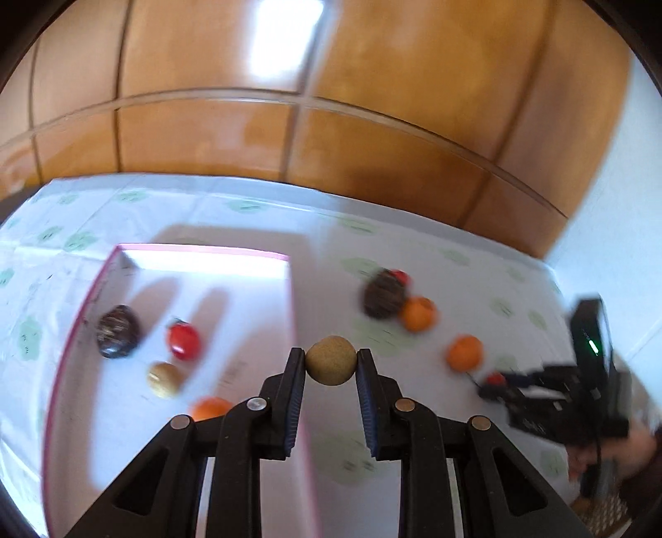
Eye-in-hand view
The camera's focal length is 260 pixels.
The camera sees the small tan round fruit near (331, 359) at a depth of 11.0 cm.
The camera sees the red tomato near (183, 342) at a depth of 16.3 cm.
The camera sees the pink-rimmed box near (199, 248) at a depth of 22.4 cm.
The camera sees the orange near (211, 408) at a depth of 13.3 cm.
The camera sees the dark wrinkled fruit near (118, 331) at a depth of 14.4 cm.
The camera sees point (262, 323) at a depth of 21.8 cm.
